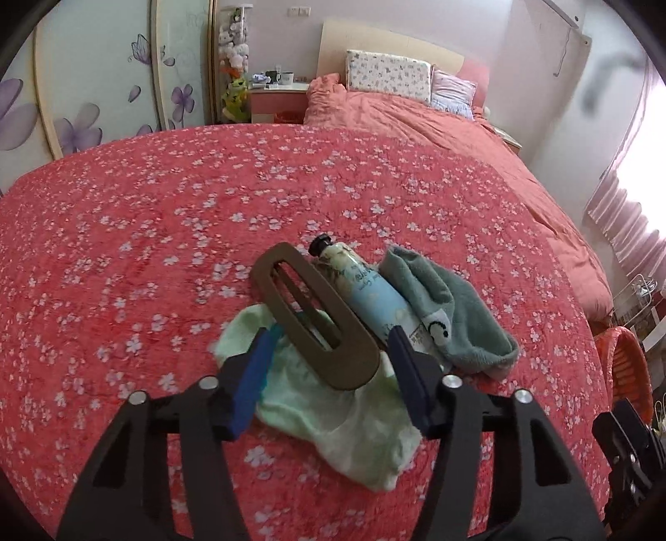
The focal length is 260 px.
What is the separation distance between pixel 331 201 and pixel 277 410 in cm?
17.0

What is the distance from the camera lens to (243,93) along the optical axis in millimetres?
1487

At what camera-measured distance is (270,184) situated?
22.2 cm

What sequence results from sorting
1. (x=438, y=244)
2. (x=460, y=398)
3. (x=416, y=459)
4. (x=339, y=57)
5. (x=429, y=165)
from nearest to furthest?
(x=460, y=398)
(x=416, y=459)
(x=438, y=244)
(x=429, y=165)
(x=339, y=57)

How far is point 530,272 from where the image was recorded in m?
0.203

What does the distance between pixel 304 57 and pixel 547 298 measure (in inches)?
82.64

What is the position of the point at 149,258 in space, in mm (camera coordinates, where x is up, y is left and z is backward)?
(11, 137, -155)

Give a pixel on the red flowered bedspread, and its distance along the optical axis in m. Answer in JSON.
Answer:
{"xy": [167, 200], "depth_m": 0.195}

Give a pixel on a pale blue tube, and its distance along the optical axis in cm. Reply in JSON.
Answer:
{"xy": [371, 291], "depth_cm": 14.2}

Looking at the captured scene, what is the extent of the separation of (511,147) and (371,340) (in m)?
2.490

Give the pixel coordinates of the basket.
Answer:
(624, 366)

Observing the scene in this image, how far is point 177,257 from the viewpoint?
15.9 centimetres

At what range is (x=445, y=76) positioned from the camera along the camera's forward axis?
140.3cm

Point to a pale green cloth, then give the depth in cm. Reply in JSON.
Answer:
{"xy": [354, 420], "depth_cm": 10.3}

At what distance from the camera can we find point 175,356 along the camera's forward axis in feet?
0.392

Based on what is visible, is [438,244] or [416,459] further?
[438,244]

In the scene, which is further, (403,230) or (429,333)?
(403,230)

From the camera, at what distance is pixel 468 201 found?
0.842 feet

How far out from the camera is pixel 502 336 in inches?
5.00

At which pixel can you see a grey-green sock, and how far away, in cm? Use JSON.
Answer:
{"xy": [454, 321], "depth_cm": 13.7}

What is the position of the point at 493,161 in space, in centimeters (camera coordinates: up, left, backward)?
(58.4, -84.6, -105.7)

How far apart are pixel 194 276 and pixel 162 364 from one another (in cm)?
6.3
